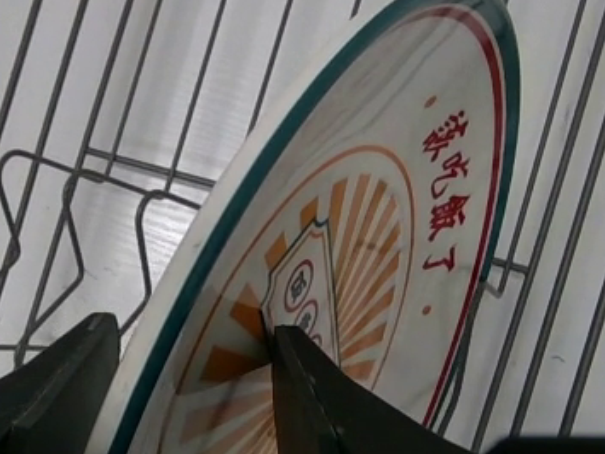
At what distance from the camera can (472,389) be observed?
1.005 ft

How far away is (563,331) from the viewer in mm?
306

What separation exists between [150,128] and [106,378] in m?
0.220

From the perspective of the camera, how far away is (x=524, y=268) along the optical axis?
308mm

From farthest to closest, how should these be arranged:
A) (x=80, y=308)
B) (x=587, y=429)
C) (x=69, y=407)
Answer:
(x=80, y=308) > (x=587, y=429) > (x=69, y=407)

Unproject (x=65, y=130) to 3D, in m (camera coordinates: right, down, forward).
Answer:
(-0.122, -0.050, 0.335)

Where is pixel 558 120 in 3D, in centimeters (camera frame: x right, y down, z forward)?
(11.3, -4.7, 31.6)

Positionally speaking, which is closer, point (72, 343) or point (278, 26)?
point (72, 343)

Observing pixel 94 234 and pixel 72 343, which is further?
pixel 94 234

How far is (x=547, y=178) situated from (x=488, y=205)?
104 mm

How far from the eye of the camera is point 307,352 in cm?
11.9

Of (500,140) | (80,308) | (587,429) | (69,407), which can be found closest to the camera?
(69,407)

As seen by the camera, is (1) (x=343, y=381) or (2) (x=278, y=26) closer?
(1) (x=343, y=381)

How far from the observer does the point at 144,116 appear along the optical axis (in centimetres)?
33.3

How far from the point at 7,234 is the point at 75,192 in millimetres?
43

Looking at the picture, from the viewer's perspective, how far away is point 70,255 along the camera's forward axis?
32.8 cm

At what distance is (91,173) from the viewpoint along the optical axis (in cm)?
33.1

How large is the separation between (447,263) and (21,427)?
0.540 feet

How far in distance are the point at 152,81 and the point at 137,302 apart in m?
0.112

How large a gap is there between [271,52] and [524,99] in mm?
118

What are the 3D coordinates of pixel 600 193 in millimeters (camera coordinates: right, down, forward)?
(129, -14, 311)

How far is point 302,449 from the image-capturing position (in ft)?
0.293

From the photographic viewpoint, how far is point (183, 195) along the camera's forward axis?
32.5 centimetres
